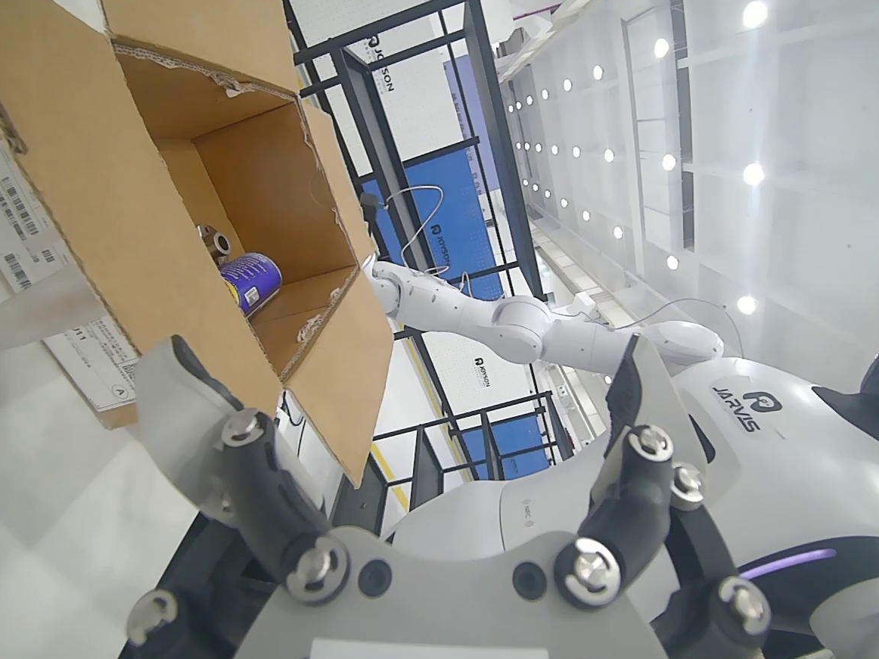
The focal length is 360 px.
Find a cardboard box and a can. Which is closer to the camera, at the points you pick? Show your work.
Cardboard box: at (191, 16), depth: about 24.1 cm
Can: at (251, 276), depth: about 41.5 cm
Depths: 24.1 < 41.5
Closer: cardboard box
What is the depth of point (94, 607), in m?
0.226
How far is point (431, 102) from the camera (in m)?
2.706
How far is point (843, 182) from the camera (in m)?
3.455
